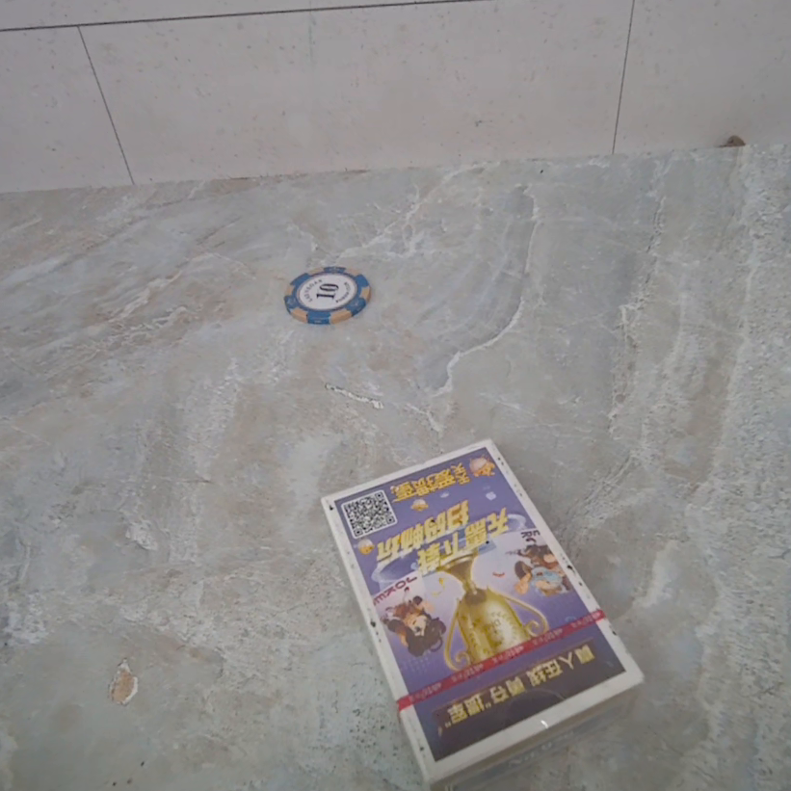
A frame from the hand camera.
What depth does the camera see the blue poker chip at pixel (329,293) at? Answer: Roughly 308 millimetres
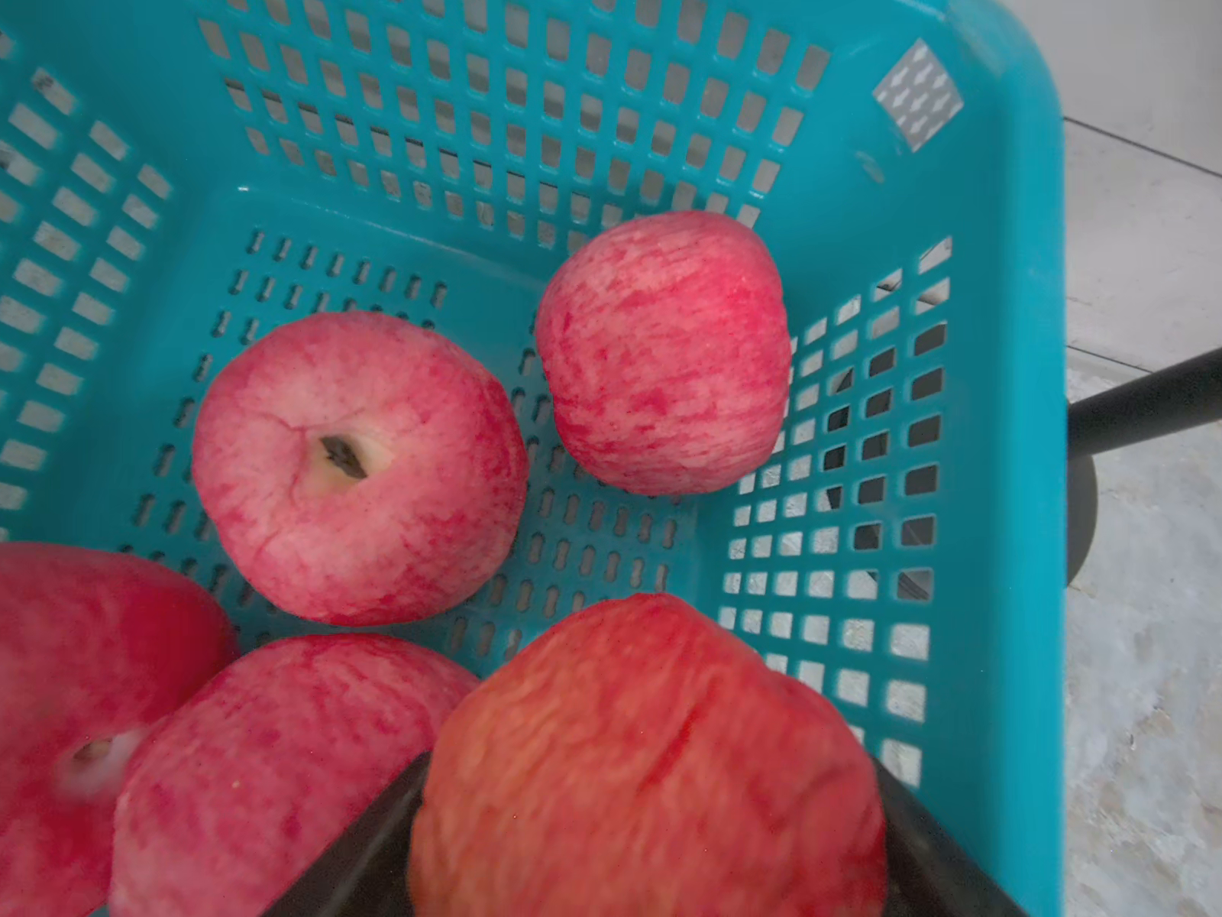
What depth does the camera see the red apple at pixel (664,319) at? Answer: Roughly 119 millimetres
